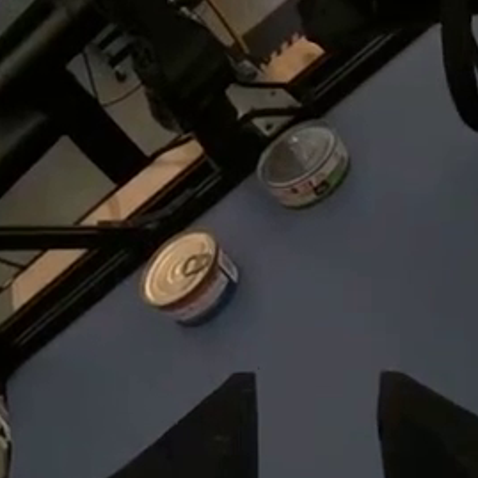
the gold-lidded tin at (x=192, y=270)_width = 78 mm
